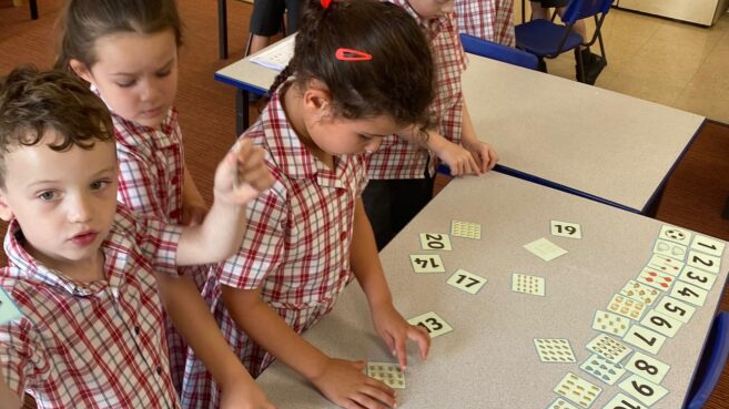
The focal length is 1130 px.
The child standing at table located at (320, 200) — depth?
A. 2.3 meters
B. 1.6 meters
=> B
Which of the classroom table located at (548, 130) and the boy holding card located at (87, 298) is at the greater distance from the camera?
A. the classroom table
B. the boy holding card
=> A
